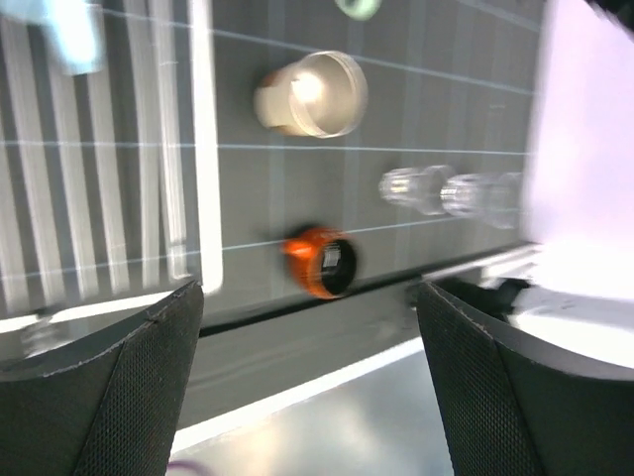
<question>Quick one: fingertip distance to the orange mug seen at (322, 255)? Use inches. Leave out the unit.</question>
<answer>12.4</answer>
